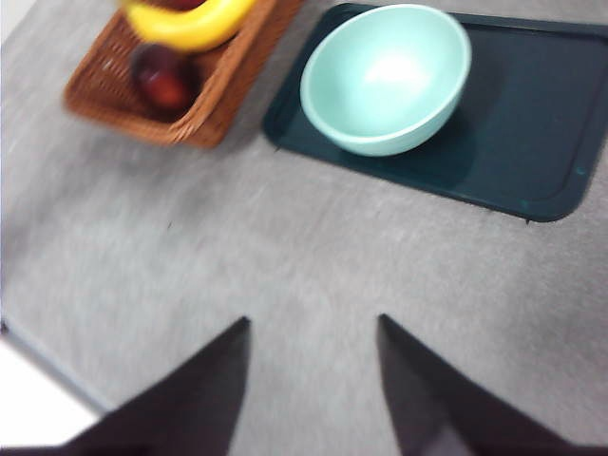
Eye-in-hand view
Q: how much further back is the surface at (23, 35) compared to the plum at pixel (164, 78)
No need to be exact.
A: 252 mm.
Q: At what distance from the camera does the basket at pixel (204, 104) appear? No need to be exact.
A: 360 mm.
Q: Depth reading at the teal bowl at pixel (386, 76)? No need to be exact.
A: 367 mm.
